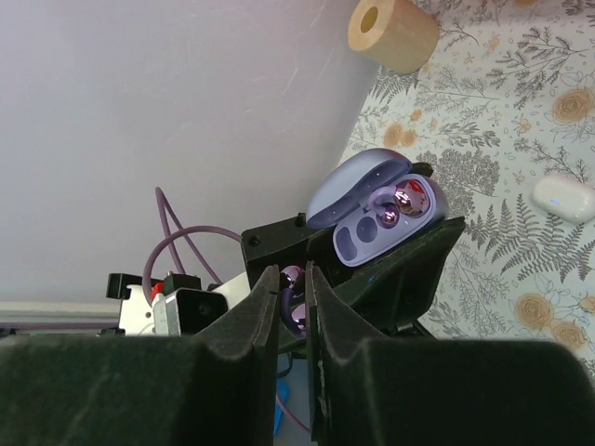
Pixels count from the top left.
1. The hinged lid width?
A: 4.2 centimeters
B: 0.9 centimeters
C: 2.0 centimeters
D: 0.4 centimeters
C
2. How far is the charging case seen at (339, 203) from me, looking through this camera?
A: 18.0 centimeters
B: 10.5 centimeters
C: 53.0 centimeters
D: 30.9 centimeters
A
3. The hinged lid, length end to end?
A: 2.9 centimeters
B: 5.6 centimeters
B
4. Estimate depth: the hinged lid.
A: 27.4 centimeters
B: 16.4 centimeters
B
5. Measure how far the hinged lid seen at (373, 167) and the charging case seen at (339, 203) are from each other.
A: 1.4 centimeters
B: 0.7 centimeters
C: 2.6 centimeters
C
